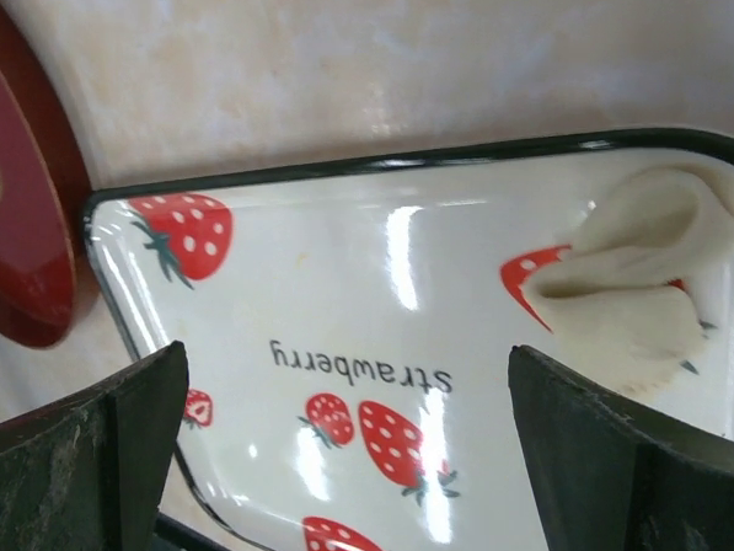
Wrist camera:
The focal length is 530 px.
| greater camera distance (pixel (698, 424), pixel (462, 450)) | pixel (462, 450) |
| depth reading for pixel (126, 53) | 26.0 centimetres |
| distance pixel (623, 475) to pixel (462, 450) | 16.8 centimetres |
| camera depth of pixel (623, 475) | 8.6 centimetres |
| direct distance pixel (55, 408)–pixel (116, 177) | 24.5 centimetres |
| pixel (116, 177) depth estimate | 30.8 centimetres |
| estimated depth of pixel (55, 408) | 9.6 centimetres |
